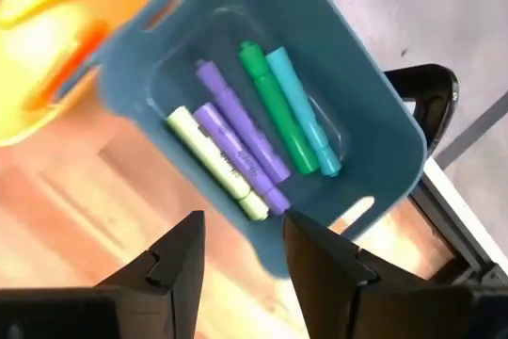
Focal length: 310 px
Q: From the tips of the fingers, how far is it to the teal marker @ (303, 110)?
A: 0.168 metres, roughly.
